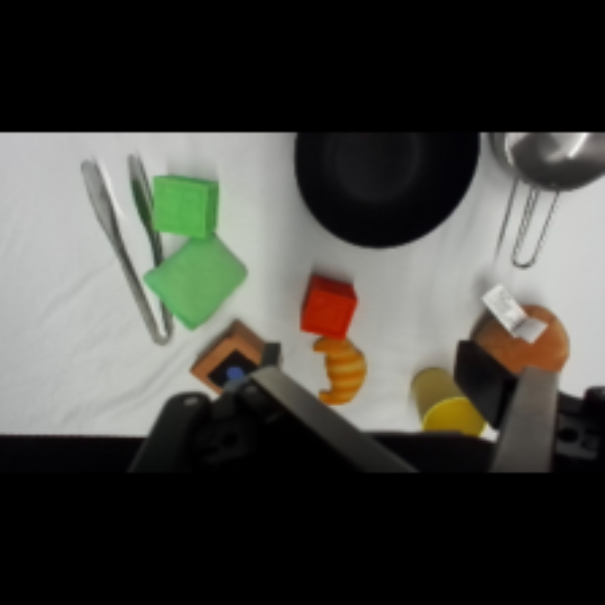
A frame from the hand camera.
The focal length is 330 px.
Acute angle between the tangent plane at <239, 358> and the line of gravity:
87 deg
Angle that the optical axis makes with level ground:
69 deg
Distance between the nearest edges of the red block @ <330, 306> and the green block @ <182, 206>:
5.0 inches
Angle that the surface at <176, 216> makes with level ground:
2 deg
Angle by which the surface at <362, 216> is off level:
52 deg
